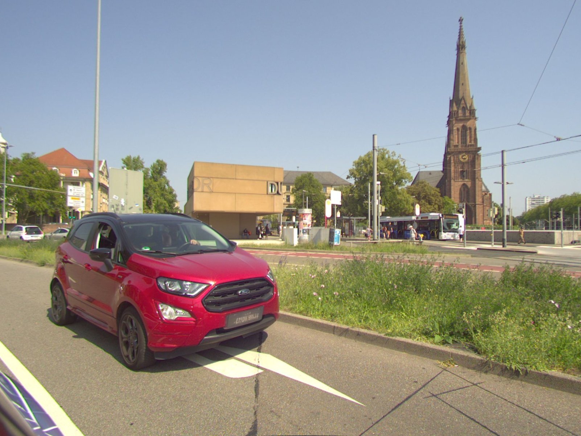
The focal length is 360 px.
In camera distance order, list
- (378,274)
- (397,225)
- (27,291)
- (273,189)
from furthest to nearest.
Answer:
(397,225) → (273,189) → (27,291) → (378,274)

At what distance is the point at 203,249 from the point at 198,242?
2.83ft

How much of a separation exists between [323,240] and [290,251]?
88.3 inches

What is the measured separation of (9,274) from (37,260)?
6.82ft

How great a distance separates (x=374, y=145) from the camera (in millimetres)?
22636

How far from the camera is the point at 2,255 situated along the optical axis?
1733cm

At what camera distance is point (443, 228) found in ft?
119

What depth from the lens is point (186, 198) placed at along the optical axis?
1846 inches

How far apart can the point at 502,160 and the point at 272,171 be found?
2127cm

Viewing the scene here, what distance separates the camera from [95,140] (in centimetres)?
1422

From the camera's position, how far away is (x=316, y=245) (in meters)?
22.0

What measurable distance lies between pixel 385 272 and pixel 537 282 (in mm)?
2668

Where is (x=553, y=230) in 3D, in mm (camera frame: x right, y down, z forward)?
(32085, 1550, 42780)

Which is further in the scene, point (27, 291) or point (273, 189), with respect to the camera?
point (273, 189)

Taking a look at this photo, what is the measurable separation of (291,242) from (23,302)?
17.5 m

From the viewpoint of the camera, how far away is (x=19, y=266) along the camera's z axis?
14.1 m

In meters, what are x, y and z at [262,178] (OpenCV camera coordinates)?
(-2.93, -3.99, 37.82)

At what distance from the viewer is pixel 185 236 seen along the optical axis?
5907mm

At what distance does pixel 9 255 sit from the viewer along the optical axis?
659 inches

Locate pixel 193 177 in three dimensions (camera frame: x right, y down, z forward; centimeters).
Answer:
(-971, -395, 3663)

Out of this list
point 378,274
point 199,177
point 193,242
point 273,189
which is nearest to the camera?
point 193,242

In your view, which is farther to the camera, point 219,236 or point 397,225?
point 397,225

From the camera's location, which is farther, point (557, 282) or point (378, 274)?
point (378, 274)
